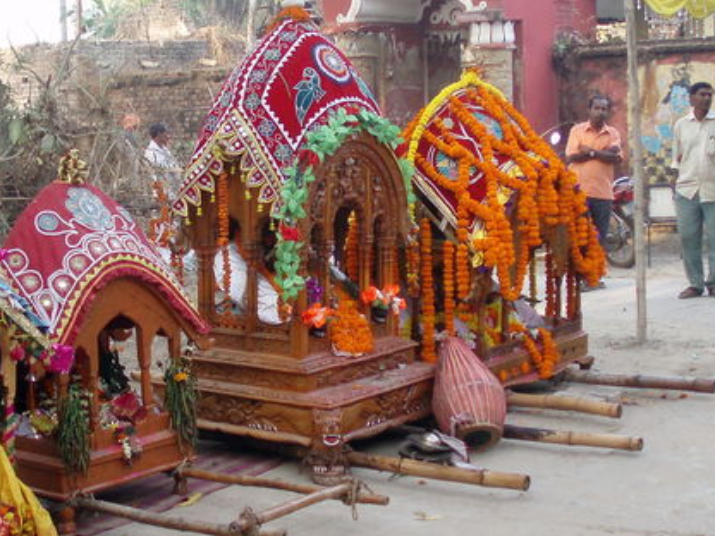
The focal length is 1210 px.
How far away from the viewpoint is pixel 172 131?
16871 mm

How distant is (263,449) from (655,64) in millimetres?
10210

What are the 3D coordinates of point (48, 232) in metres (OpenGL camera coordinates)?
(-1.36, 0.16, -5.29)

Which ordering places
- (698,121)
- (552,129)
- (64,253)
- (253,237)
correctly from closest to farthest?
1. (64,253)
2. (253,237)
3. (698,121)
4. (552,129)

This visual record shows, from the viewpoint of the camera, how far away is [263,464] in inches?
248

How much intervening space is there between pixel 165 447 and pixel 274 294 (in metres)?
1.28

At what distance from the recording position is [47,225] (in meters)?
5.32

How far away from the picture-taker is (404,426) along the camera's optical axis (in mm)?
6895

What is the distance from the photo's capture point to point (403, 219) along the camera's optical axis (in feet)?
22.1

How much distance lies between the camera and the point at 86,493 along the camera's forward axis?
17.4ft

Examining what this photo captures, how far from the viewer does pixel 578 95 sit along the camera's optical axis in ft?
52.0

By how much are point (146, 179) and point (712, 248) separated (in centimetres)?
512

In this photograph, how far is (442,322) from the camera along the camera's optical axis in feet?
23.6

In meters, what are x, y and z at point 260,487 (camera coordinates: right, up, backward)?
(-0.45, -1.02, -5.63)

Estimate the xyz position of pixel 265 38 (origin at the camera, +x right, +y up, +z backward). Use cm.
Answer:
(-49, 121, -642)

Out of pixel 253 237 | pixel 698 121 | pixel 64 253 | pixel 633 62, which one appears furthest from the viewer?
pixel 698 121

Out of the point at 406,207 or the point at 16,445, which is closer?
the point at 16,445

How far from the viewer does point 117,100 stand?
16.9 m

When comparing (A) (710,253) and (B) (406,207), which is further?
(A) (710,253)

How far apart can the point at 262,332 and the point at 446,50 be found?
40.6 feet

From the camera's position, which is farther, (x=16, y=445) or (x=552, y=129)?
(x=552, y=129)

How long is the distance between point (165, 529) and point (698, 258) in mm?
7280

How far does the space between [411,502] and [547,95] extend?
1088 centimetres
